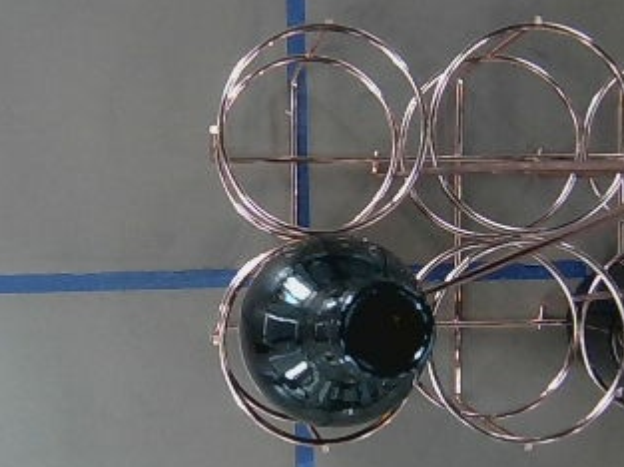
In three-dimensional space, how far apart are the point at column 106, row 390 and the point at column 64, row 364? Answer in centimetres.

2.6

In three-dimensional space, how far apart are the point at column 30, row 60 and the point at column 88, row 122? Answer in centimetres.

4.4

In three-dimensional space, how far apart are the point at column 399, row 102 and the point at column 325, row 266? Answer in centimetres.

19.0

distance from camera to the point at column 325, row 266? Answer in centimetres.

33.7

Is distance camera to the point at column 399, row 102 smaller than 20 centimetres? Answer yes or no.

No

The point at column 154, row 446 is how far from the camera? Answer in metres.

0.486

